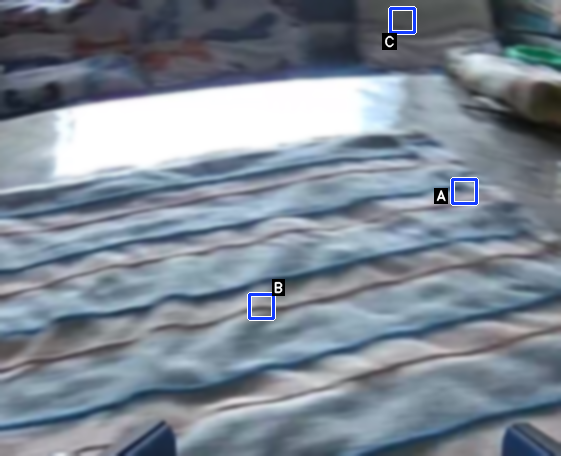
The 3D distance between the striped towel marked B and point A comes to 19 centimetres.
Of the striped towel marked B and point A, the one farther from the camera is point A.
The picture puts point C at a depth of 198 centimetres.
